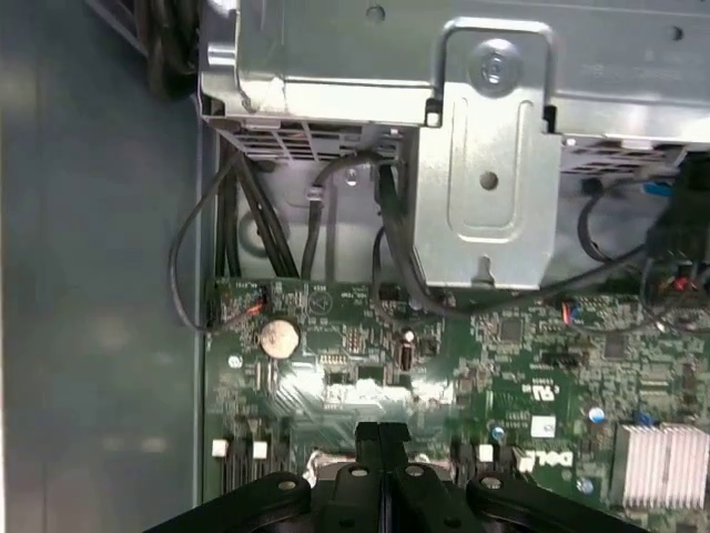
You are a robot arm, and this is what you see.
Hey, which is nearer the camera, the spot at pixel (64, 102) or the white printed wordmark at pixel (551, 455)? spot at pixel (64, 102)
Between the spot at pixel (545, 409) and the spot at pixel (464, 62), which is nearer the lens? spot at pixel (464, 62)
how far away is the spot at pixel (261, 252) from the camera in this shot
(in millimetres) 247
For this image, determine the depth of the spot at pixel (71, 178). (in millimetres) 122
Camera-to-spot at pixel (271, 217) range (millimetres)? 238
